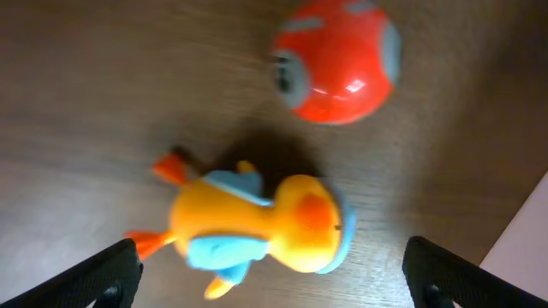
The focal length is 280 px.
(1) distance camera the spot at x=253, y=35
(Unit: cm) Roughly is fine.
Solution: 16
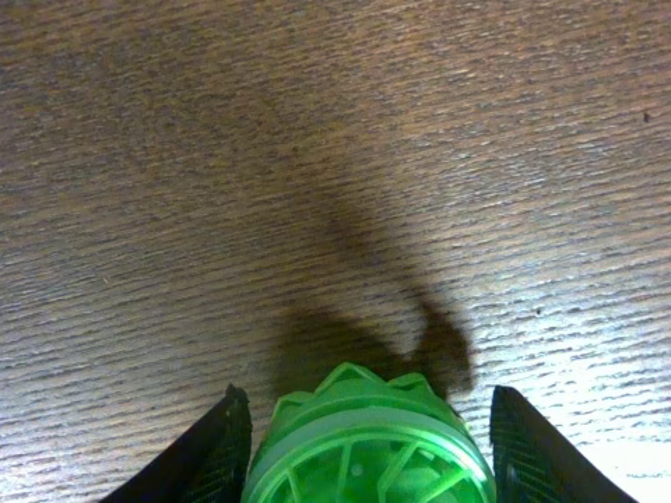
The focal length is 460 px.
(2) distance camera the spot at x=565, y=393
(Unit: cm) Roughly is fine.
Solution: 10
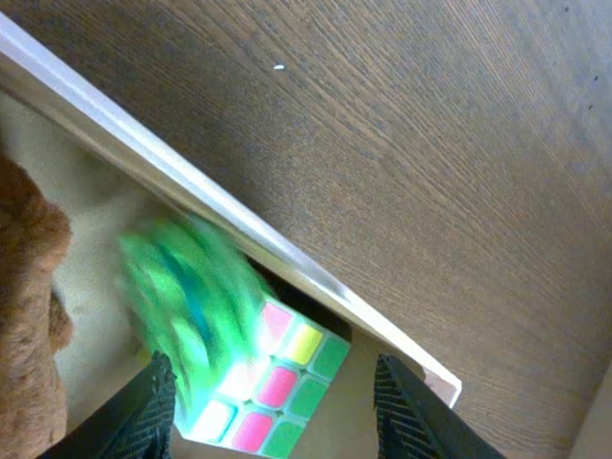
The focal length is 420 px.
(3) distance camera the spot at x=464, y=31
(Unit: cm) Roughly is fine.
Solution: 27
